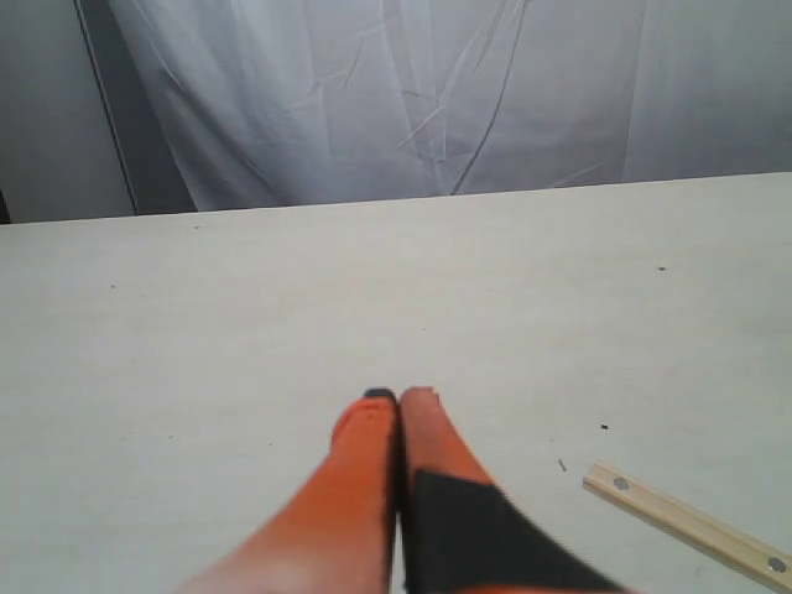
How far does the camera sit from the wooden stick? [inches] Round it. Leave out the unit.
12
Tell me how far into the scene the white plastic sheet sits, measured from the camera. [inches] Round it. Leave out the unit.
33
